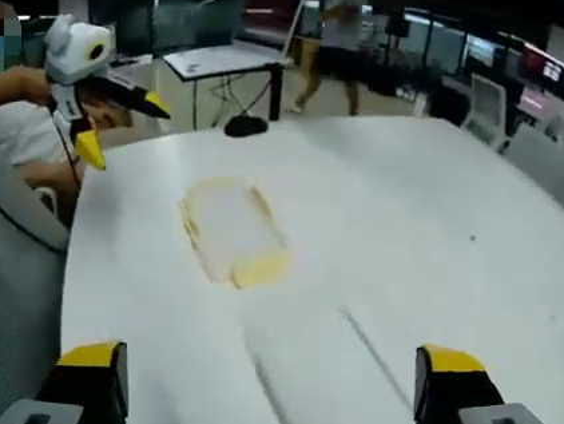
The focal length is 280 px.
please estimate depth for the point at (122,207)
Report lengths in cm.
I'd estimate 37.9 cm.
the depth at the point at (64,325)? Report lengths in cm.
21.9 cm, roughly.
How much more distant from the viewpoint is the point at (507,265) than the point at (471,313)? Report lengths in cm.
About 7.0 cm.
